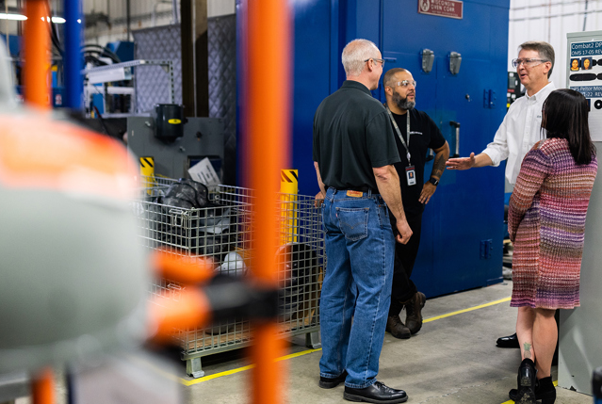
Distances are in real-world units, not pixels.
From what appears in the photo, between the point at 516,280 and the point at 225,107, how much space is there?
4415 millimetres

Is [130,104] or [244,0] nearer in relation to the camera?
[244,0]

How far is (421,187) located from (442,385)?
5.74 ft

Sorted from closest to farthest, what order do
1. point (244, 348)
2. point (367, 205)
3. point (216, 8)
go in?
point (367, 205) → point (244, 348) → point (216, 8)

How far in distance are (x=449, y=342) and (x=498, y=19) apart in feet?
11.4

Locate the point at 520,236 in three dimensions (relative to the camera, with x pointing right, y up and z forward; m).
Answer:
(1.29, -0.20, 3.83)

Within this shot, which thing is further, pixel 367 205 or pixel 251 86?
pixel 367 205

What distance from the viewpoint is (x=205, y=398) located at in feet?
13.0

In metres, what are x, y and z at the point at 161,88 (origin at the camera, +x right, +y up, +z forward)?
(-1.76, 1.42, 8.02)

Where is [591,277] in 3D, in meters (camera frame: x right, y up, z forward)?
(1.80, -0.47, 4.07)

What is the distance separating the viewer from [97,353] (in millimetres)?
775

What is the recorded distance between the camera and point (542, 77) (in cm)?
450

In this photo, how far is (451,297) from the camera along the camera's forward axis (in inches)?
253

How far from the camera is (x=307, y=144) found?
5901mm

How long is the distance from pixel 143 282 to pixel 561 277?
3376 millimetres

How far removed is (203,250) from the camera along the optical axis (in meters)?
4.31

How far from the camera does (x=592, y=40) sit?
3983 mm

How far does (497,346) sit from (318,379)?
61.9 inches

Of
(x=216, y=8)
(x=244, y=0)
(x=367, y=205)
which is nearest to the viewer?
(x=367, y=205)

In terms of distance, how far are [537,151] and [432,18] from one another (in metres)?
2.75

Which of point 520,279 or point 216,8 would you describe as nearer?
point 520,279

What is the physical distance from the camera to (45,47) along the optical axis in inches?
61.4

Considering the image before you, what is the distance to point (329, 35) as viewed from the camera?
557 centimetres
